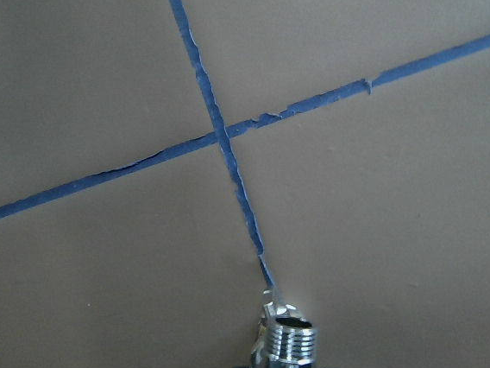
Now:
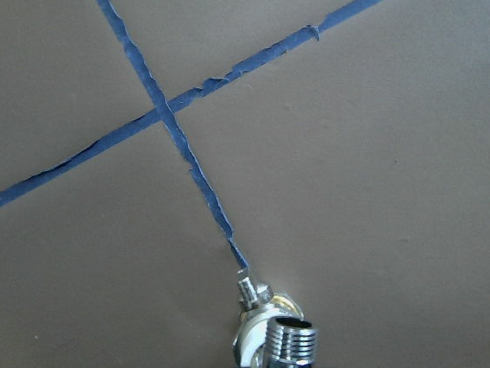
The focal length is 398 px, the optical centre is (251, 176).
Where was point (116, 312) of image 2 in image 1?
[156, 298]
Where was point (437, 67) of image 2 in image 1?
[475, 137]
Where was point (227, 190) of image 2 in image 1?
[264, 214]
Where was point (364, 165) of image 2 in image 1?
[389, 214]
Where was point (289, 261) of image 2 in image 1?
[307, 284]
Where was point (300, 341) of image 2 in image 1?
moved
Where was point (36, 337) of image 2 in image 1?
[89, 305]
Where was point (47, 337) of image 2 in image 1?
[97, 306]
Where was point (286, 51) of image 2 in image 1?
[339, 99]
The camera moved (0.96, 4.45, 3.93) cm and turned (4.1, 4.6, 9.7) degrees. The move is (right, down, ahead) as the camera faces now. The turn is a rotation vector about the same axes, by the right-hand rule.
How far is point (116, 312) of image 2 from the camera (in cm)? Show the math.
Match in image 1: (156, 298)
Lens distortion: small
With the camera's turn undone = (156, 298) rotated by (-4.1, -4.6, -9.7) degrees = (144, 351)
Shift in y = 351 - 312 = 39 px
Pixels from centre = 351 - 176 = 175 px
Depth = (focal length * move down - pixels from centre * move ahead) / shift = (398 * 4.45 - 175 * 3.93) / 39 = (1771.1 - 687.75) / 39 = 1083.35 / 39 = 27.8 cm
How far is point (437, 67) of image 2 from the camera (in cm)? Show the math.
Match in image 1: (475, 137)
Lens distortion: small
With the camera's turn undone = (475, 137) rotated by (-4.1, -4.6, -9.7) degrees = (427, 134)
Shift in y = 134 - 67 = 67 px
Pixels from centre = 134 - 176 = -42 px
Depth = (focal length * move down - pixels from centre * move ahead) / shift = (398 * 4.45 - (-42) * 3.93) / 67 = (1771.1 - (-165.06)) / 67 = 1936.16 / 67 = 28.9 cm
